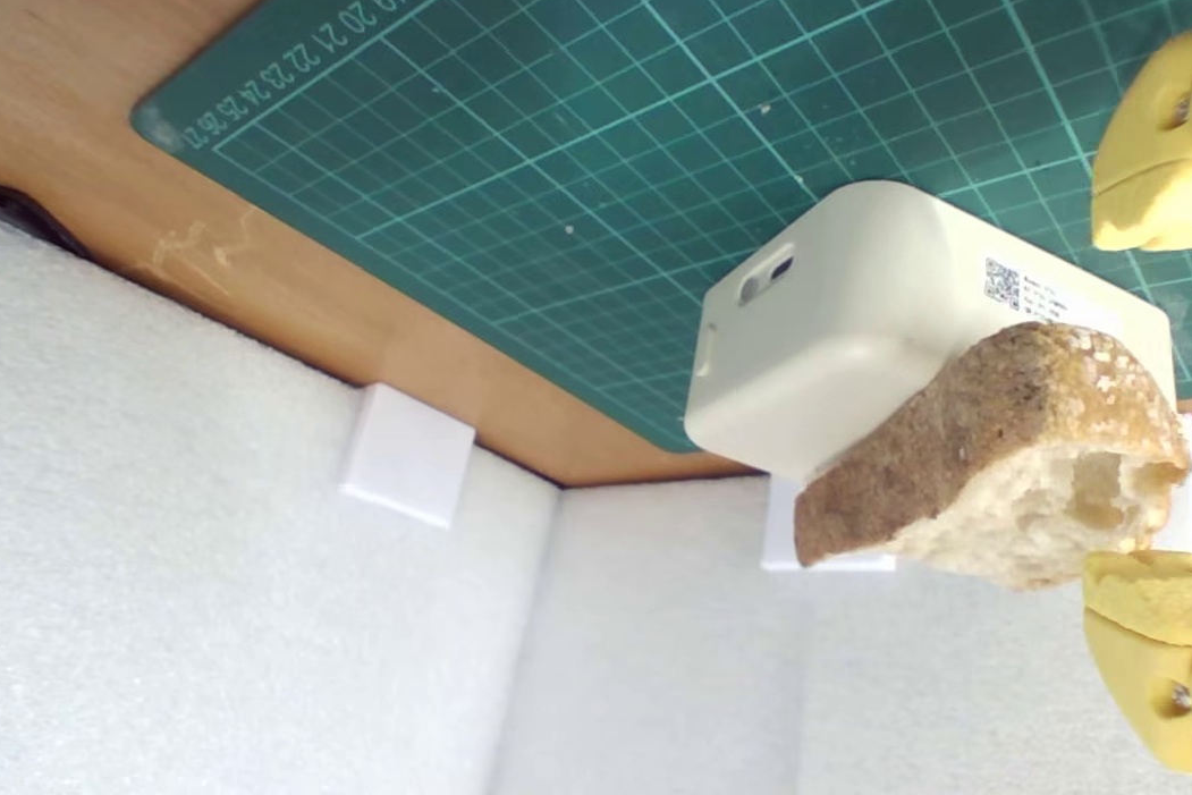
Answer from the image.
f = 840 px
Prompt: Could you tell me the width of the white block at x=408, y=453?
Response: approx. 8 centimetres

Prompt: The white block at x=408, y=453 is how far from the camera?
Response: approx. 51 centimetres

